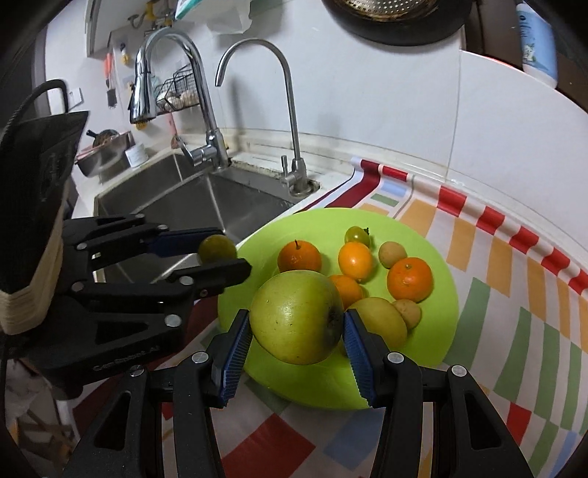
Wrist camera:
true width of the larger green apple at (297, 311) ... 2 inches.
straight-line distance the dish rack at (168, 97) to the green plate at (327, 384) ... 31 inches.
